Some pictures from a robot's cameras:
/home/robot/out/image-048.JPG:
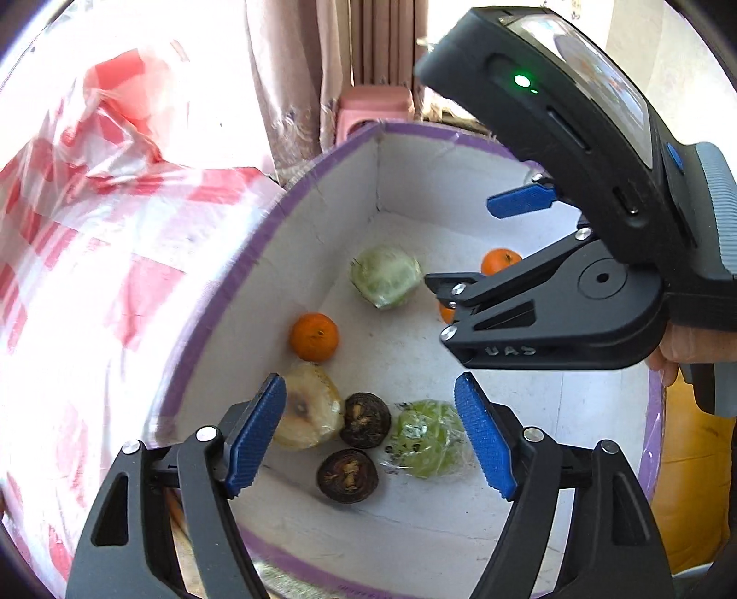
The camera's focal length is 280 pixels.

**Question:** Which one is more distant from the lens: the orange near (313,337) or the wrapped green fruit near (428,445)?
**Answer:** The orange

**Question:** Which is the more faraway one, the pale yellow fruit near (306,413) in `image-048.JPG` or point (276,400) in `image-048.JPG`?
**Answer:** The pale yellow fruit near (306,413) in `image-048.JPG`

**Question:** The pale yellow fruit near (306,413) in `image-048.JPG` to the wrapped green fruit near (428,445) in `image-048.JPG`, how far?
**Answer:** 8.3 cm

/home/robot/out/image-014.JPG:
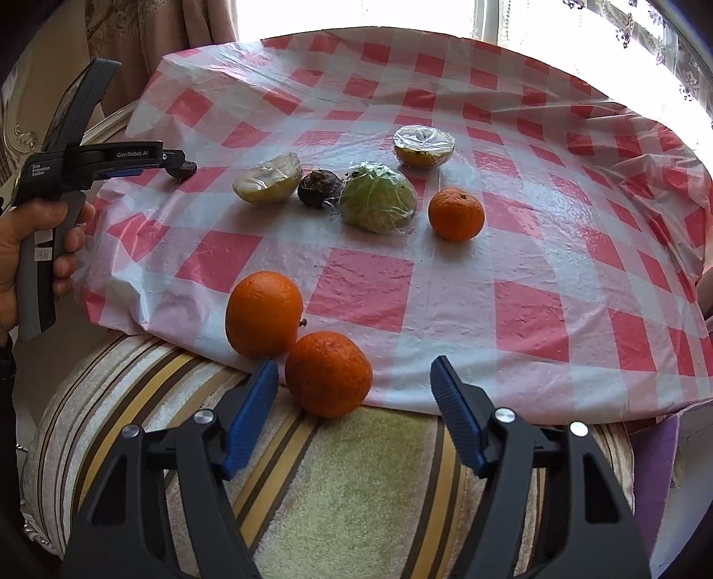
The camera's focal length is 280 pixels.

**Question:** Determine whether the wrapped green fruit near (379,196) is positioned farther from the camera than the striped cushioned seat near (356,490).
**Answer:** Yes

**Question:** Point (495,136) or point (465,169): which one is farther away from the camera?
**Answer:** Point (495,136)

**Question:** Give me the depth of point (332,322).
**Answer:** 15.5 cm

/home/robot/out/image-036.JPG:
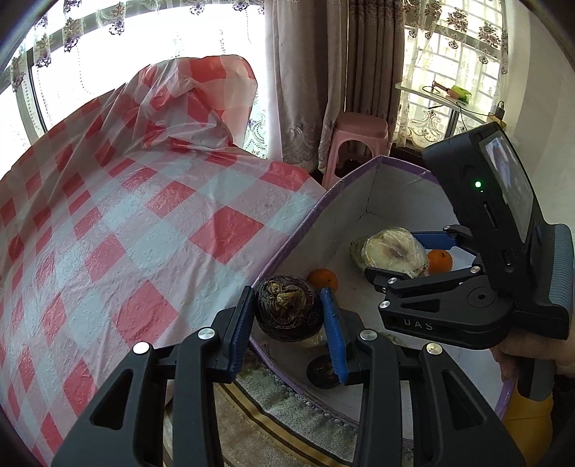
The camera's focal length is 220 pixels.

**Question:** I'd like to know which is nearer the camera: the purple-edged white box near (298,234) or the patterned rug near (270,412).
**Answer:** The patterned rug

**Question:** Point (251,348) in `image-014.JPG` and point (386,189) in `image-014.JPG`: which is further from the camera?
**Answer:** Point (386,189) in `image-014.JPG`

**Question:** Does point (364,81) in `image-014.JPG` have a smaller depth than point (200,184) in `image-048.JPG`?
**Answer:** No

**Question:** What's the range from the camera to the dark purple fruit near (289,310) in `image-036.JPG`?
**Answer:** 10.6 cm

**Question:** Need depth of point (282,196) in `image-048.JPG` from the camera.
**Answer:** 16.0 cm

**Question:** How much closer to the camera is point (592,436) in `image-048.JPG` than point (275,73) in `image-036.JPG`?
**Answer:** 61.1 cm

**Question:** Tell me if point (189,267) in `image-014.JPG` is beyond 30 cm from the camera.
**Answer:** No

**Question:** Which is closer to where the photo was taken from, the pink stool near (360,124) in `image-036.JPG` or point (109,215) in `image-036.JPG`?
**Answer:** Point (109,215) in `image-036.JPG`

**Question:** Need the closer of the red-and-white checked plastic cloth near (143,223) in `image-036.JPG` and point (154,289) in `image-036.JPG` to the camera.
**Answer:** Point (154,289) in `image-036.JPG`

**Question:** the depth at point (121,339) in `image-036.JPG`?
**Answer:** 13.3 cm

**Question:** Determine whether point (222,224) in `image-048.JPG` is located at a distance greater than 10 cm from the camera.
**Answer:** Yes

